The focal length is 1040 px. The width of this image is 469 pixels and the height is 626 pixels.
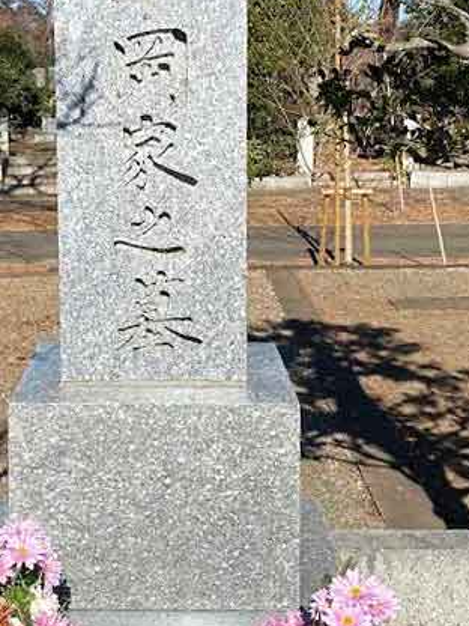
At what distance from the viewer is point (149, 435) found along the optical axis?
3.40m

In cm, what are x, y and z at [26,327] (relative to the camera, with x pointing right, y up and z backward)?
(-214, -14, -1054)

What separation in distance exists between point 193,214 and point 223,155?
0.22 metres

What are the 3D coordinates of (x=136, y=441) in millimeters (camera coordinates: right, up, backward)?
(-323, -413, -3406)

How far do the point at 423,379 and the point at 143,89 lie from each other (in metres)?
6.00

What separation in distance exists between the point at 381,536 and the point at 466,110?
192 cm

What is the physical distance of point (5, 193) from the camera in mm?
21013

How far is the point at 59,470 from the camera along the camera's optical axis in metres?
3.41

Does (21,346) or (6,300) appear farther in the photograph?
(6,300)

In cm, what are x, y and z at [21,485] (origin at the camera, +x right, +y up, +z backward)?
(-70, -56, -341)

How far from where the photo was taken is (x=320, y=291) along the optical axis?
12.5 meters

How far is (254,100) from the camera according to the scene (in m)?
22.3

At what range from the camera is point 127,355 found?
361 cm

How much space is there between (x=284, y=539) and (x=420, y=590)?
1467 mm

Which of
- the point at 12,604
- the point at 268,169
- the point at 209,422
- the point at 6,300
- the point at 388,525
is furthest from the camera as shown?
the point at 268,169

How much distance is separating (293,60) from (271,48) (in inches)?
19.8

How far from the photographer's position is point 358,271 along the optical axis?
13.7 m

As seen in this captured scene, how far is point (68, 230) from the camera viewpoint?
11.6 feet

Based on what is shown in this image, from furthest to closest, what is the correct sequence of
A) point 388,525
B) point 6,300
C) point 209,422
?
point 6,300 > point 388,525 > point 209,422

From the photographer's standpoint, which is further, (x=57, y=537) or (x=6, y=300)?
(x=6, y=300)

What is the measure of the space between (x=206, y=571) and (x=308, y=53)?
17.0 metres

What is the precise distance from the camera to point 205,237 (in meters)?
3.54

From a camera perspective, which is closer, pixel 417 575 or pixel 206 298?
pixel 206 298
